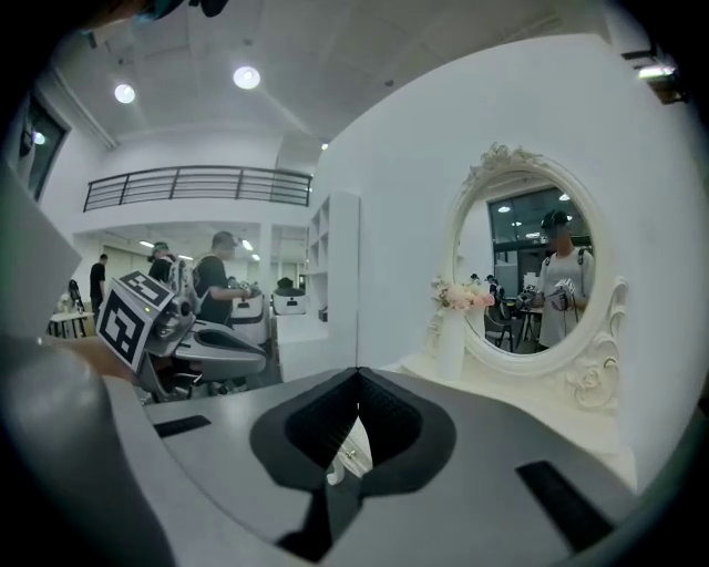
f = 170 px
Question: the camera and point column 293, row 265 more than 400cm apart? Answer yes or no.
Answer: No.

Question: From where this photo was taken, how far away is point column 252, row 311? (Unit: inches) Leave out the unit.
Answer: 85.7

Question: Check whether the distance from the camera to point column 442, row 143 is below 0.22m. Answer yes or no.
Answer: No.

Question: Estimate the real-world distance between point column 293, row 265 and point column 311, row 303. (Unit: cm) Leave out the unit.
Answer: 169.5

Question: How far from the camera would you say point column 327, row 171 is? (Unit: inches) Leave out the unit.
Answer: 84.3

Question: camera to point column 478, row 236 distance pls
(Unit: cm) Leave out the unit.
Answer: 50.2

